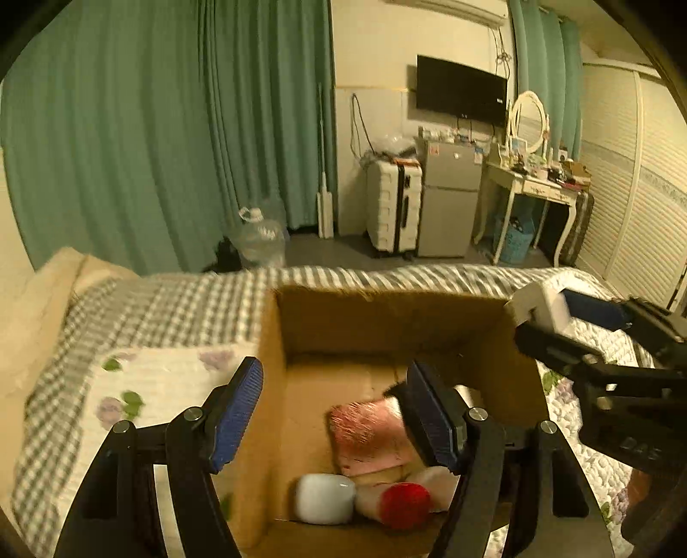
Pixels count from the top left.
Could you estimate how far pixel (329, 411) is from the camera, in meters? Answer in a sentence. The estimated depth of pixel (329, 411) from the camera is 0.23 m.
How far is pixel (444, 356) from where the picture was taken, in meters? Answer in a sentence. The camera depth at pixel (444, 356) is 0.27 m.
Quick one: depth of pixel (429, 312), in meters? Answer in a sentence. Measured from the camera, pixel (429, 312) is 0.22 m away.
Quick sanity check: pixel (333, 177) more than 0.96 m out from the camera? yes
